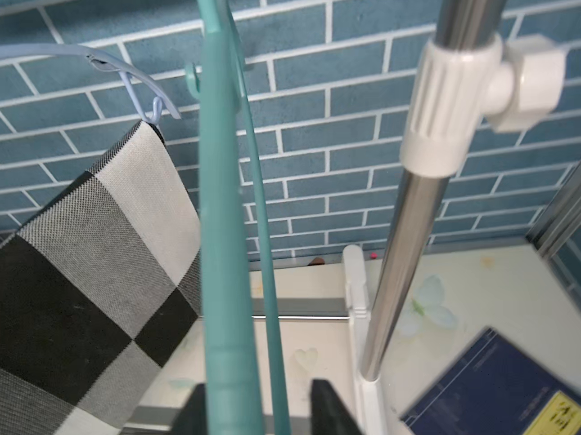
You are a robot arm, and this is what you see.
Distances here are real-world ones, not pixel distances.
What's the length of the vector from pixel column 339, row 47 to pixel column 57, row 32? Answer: Roughly 0.295m in a straight line.
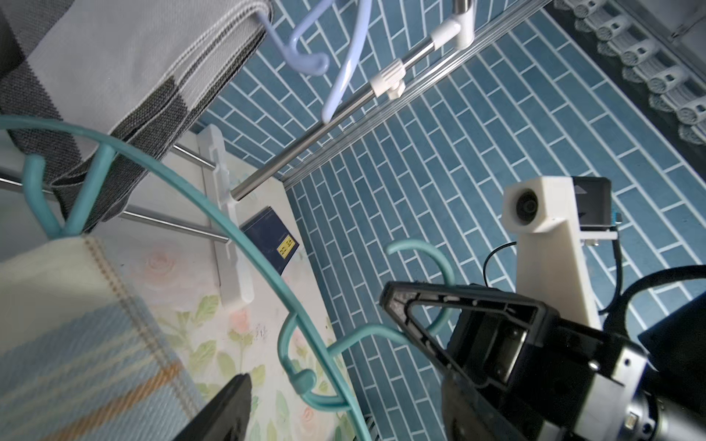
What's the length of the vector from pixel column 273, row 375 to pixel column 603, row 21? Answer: Roughly 0.966m in a straight line.
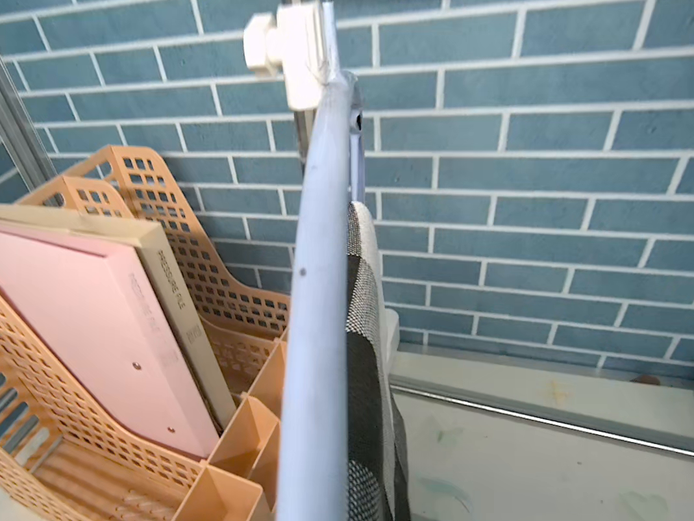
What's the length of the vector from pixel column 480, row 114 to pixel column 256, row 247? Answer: Roughly 0.323m in a straight line.
